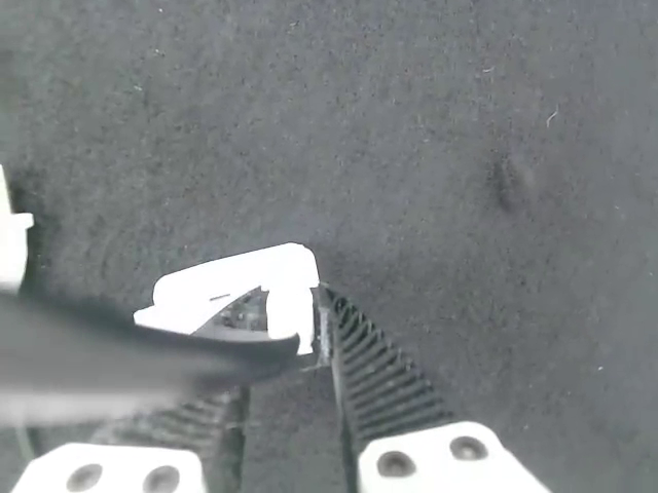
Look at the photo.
closer to camera: the white plug at (232, 281) or the point at (594, 91)? the white plug at (232, 281)
Is the point at (380, 318) less than 10 inches out from the lens? yes
Measure the straight-line distance from the point at (594, 91) to the white plug at (232, 281). No need to be exact. ~6 inches
Compute the depth of the point at (291, 203) in camera coordinates. No need to be exact. ~6 inches
how far between the point at (615, 148) and the point at (580, 419)
No need to be exact. ~4 inches
